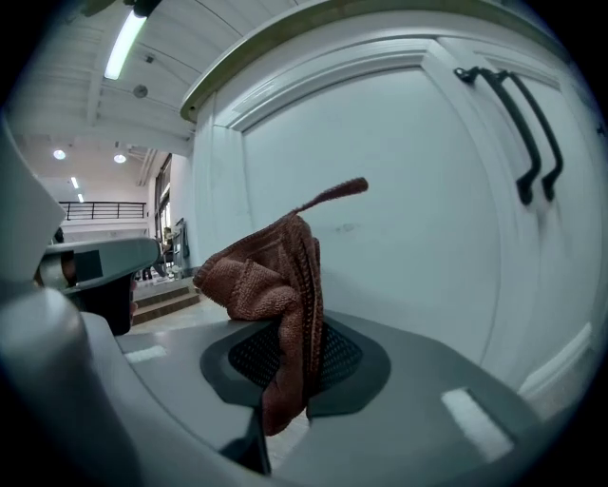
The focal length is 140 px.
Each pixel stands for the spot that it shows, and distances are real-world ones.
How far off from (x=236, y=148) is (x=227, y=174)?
30 millimetres

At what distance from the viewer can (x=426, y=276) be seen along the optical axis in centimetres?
7.6

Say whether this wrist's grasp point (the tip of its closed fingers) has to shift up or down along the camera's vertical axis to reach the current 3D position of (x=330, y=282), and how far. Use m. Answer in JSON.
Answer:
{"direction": "up", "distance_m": 0.020}

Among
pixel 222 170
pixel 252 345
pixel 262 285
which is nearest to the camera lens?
pixel 252 345

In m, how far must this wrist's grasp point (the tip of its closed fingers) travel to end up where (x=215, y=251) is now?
0.11

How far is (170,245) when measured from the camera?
2672mm

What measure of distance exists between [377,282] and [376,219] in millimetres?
43

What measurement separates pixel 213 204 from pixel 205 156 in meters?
0.08

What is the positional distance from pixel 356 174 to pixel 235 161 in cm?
12.2

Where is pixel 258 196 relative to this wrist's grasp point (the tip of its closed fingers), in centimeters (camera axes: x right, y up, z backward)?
(-3.4, 9.2, -1.9)

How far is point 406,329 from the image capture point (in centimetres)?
8.2

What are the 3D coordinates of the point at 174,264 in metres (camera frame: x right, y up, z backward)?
(-2.834, -0.571, -2.495)

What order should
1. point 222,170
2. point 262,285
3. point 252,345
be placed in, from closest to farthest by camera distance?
point 252,345 < point 262,285 < point 222,170

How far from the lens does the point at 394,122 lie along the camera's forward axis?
3.01 inches

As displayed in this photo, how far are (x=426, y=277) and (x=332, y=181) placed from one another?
92 millimetres

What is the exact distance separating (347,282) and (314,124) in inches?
5.08

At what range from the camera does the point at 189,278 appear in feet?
6.84

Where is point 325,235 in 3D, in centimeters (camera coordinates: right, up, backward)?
(1.6, 0.3, -10.3)

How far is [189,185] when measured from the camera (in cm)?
222.7

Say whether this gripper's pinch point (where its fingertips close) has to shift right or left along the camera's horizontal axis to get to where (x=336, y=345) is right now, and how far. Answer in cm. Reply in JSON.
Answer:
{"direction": "right", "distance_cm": 2.6}

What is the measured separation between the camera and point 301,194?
4.29 inches

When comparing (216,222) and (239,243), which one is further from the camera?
(216,222)

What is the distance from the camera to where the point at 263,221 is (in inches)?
4.88

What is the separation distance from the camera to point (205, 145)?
15.4 cm

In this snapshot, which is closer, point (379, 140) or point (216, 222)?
point (379, 140)

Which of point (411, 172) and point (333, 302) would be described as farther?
point (333, 302)

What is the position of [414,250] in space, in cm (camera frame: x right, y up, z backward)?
(7.2, -0.8, -7.9)
